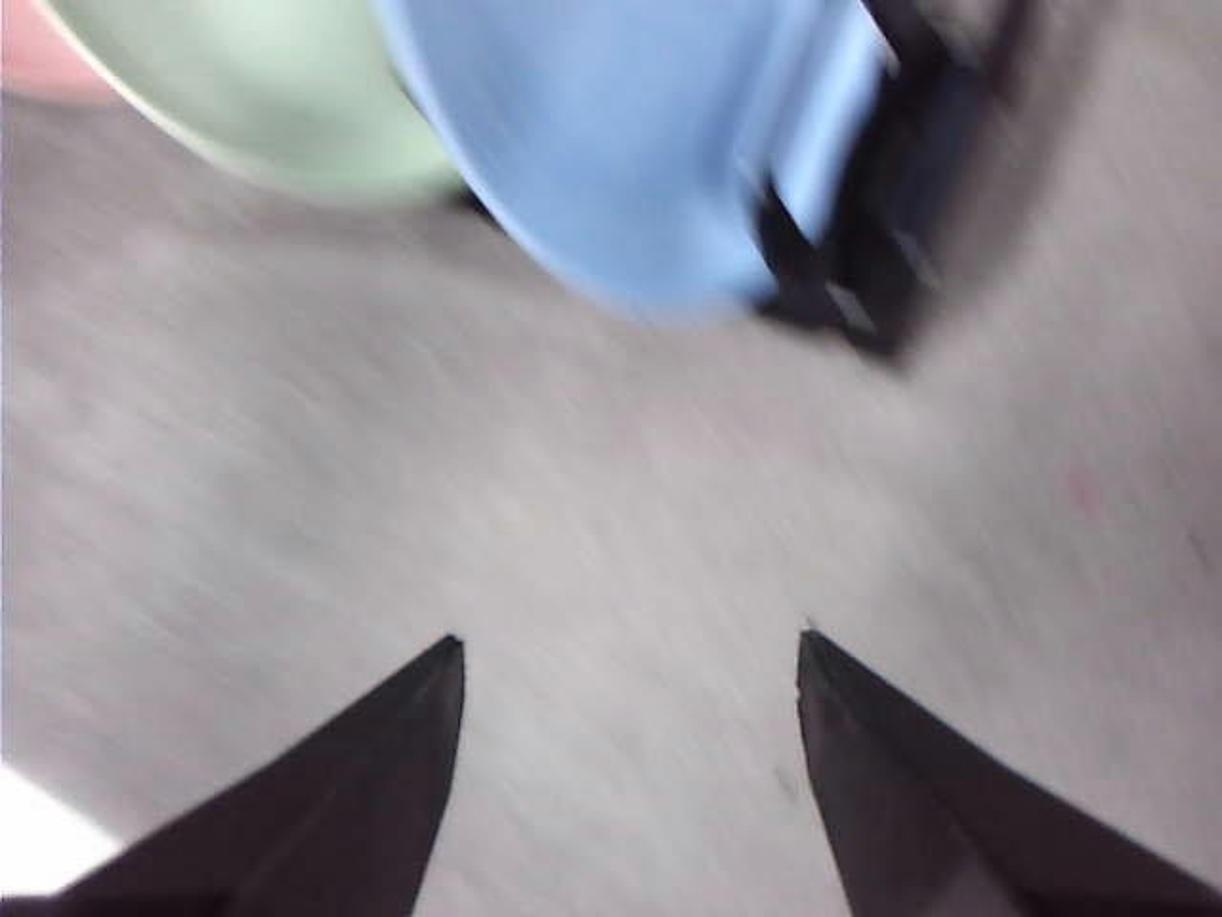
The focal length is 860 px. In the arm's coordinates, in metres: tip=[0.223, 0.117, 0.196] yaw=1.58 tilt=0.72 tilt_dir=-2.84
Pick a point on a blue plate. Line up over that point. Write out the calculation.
Blue plate: at (617, 128)
Going straight down, the gripper lands at: (753, 705)
Gap right in the picture ≈ -0.028 m
Gap up in the picture ≈ 0.170 m
Picture right, in the arm's axes = (cos(yaw), sin(yaw)) = (cos(1.58), sin(1.58)) = (-0.009, 1.000)
Picture up, in the arm's axes = (-sin(yaw), cos(yaw)) = (-1.000, -0.009)
Move = gap right · picture right + gap up · picture up = -0.028 · (-0.009, 1.000) + 0.170 · (-1.000, -0.009) = (-0.170, -0.030) m
Goal = tip + move = (0.223, 0.117) + (-0.170, -0.030) = (0.053, 0.087) m
Length of the move = √((-0.170)² + (-0.030)²) = 0.173 m
Lined up to begin with (within 0.02 m)? 0.173 ≥ 0.02, so no
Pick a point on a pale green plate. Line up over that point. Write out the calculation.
Pale green plate: at (281, 90)
Going straight down, the gripper lands at: (753, 705)
Gap right in the picture ≈ -0.155 m
Gap up in the picture ≈ 0.210 m
Picture right, in the arm's axes = (cos(yaw), sin(yaw)) = (cos(1.58), sin(1.58)) = (-0.009, 1.000)
Picture up, in the arm's axes = (-sin(yaw), cos(yaw)) = (-1.000, -0.009)
Move = gap right · picture right + gap up · picture up = -0.155 · (-0.009, 1.000) + 0.210 · (-1.000, -0.009) = (-0.209, -0.157) m
Goal = tip + move = (0.223, 0.117) + (-0.209, -0.157) = (0.014, -0.040) m
Length of the move = √((-0.209)² + (-0.157)²) = 0.261 m
Lined up to begin with (within 0.02 m)? 0.261 ≥ 0.02, so no
